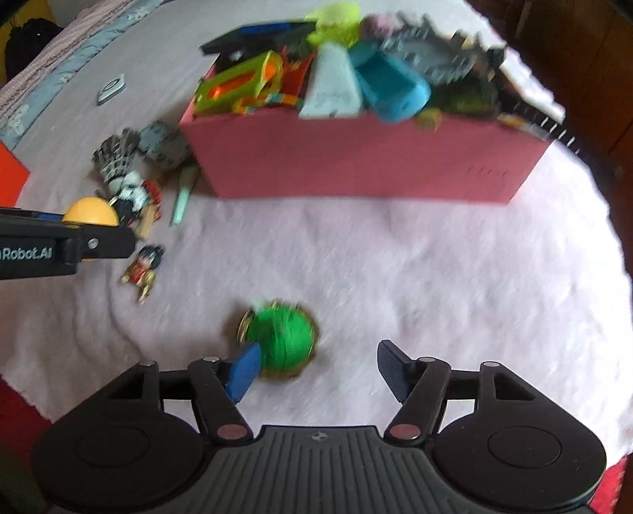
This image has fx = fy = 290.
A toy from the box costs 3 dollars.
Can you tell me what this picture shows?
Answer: A black robotic gripper is near a round green object with a gold-coloured rim, with small toys and a pink box full of colourful items beyond it.
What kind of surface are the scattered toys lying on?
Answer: They are lying on a pale, soft-looking cloth.
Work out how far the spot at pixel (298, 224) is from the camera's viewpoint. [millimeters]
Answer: About 234 mm.
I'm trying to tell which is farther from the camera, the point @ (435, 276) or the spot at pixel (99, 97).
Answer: The spot at pixel (99, 97).
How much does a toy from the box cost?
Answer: A toy from the box costs 3 dollars.
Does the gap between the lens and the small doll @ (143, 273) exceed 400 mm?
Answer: No.
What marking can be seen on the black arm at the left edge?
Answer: White lettering ending in "Robot.AI"
